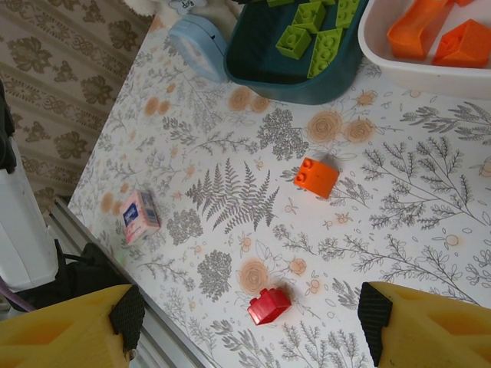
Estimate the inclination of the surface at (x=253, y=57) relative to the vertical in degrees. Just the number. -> 11
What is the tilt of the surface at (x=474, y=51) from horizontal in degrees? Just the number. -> 45
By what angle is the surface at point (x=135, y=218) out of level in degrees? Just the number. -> 0
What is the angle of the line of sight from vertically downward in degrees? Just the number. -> 38
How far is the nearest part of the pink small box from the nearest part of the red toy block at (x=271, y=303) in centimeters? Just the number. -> 21
